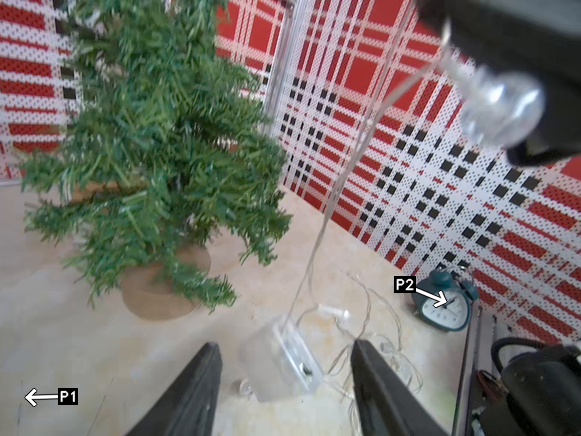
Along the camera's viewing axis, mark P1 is 22 centimeters out.
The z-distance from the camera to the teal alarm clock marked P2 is 45 centimeters.
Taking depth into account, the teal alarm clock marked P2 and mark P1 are 57 centimeters apart.
